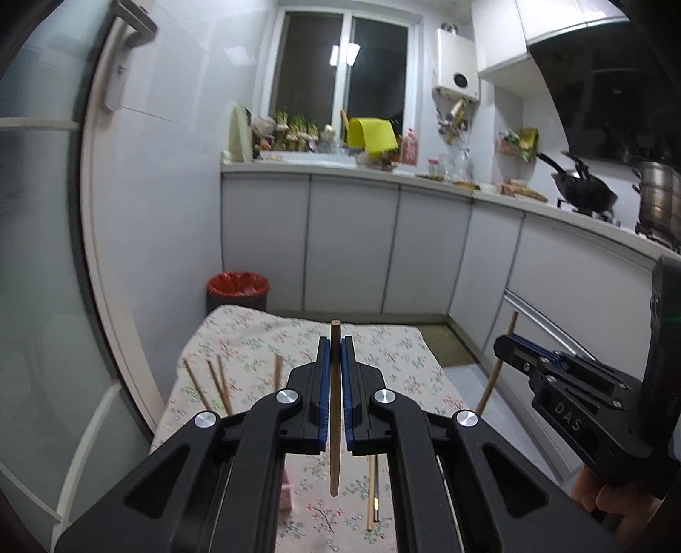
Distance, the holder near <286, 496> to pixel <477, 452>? 30.7 centimeters.
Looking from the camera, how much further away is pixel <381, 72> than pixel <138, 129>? 104.9 centimeters.
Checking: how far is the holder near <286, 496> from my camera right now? 24.0 centimeters.
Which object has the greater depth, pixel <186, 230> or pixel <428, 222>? Pixel <428, 222>.
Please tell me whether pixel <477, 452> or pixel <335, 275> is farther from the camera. Pixel <335, 275>.
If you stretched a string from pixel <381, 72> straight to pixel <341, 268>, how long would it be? 149.8 centimeters.
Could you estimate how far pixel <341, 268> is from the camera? 122.2 centimeters.
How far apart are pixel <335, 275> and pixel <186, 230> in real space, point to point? 70.3 centimeters.
